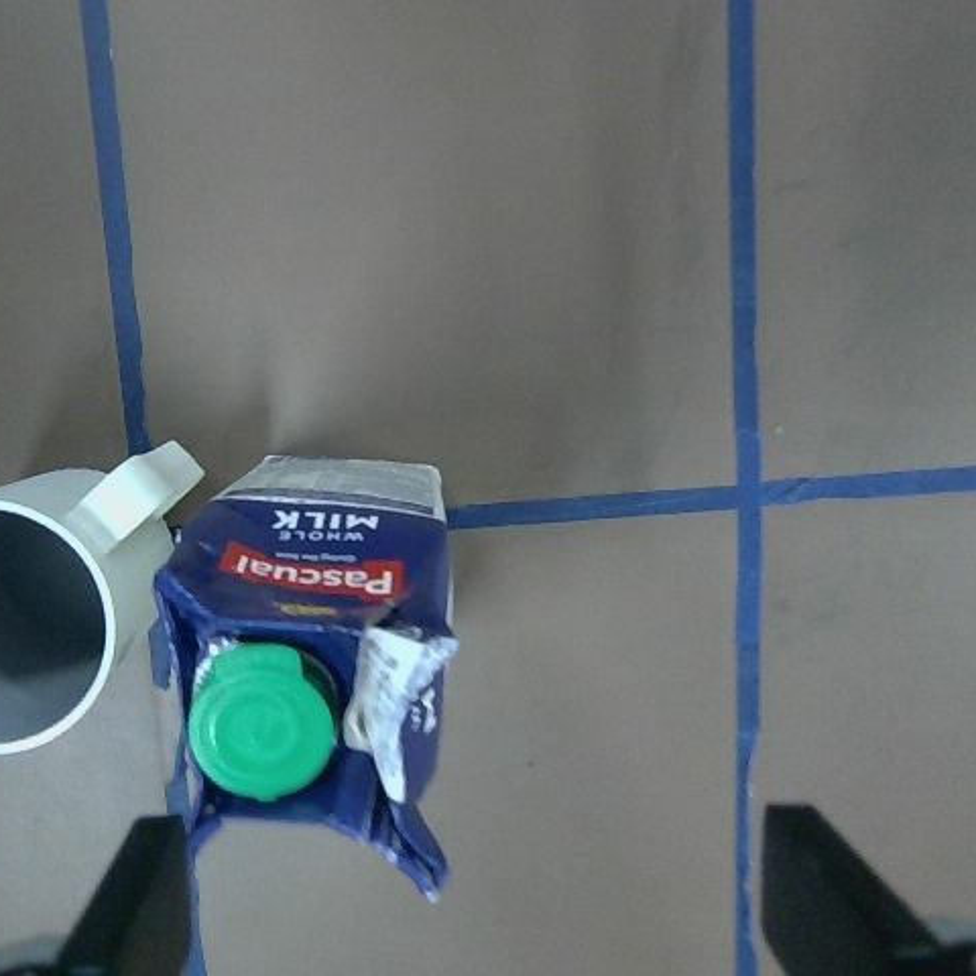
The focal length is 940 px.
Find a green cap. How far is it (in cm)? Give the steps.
Location: (261, 722)
Edge pixels: (262, 643), (262, 800)
Span in the image = 800 - 643 = 157 px
Actual span ≈ 3.3 cm
Depth = focal length * actual span / span in the image = 940 * 3.3 / 157 = 19.8 cm
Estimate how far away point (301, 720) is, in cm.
19.2
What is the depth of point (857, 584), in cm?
39.0
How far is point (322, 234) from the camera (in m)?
0.367
